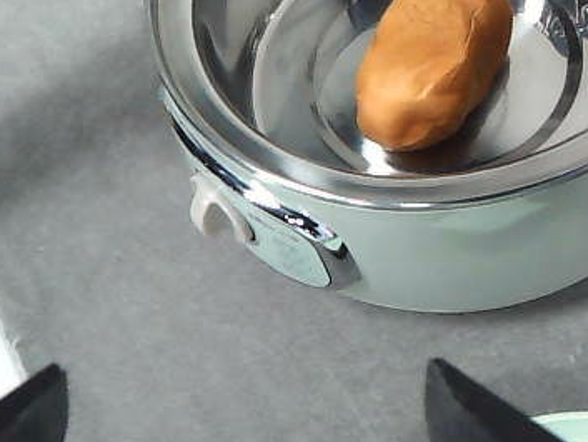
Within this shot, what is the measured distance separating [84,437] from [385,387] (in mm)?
160

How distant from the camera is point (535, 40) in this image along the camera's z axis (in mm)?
387

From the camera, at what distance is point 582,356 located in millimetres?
360

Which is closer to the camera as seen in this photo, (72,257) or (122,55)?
(72,257)

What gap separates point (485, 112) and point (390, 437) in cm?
16.3

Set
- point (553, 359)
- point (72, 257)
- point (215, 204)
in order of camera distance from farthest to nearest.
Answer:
point (72, 257) > point (553, 359) > point (215, 204)

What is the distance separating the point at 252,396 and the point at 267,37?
0.19 m

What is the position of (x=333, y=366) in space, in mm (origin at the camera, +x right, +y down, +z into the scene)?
(20, 73, 382)

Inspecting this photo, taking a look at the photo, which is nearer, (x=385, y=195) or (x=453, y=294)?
(x=385, y=195)

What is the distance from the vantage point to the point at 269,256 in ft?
1.11

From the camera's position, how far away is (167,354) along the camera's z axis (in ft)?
1.32

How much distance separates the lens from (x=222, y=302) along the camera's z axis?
0.41 m

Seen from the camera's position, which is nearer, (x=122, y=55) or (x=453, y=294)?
(x=453, y=294)

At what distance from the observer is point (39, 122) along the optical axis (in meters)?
0.49

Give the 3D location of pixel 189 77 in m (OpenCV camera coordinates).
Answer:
(-0.044, -0.061, 0.316)

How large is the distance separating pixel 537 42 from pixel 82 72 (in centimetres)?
28.7

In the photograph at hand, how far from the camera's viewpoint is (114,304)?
1.388ft

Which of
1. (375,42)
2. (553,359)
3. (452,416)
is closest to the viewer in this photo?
(452,416)

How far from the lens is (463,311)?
347 millimetres

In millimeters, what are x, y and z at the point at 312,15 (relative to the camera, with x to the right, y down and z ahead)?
(10, -114, 418)

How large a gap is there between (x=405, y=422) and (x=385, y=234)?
0.410 feet

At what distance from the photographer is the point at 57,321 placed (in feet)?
1.40

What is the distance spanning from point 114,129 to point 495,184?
287mm
